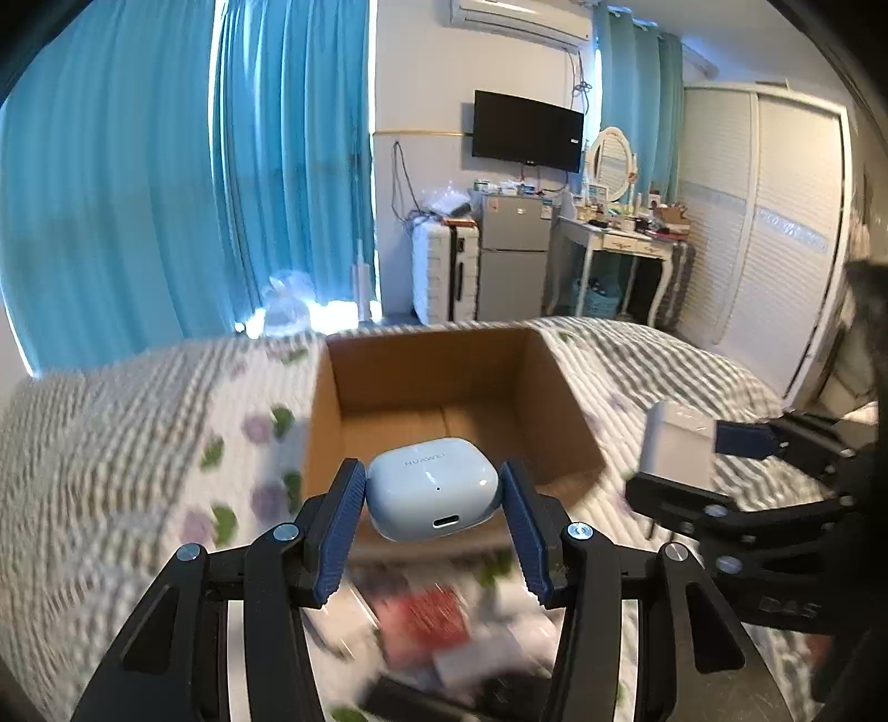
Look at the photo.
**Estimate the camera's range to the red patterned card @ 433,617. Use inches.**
The depth of the red patterned card @ 433,617 is 9.5 inches.

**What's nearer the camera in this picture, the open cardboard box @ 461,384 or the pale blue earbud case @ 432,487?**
The open cardboard box @ 461,384 and the pale blue earbud case @ 432,487 differ in depth, and the closer of them is the pale blue earbud case.

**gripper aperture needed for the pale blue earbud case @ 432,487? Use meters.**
Side to side, the width of the pale blue earbud case @ 432,487 is about 0.046 meters.

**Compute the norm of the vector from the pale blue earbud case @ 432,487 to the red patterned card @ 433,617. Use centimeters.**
The distance separating the pale blue earbud case @ 432,487 and the red patterned card @ 433,617 is roughly 21.5 centimeters.

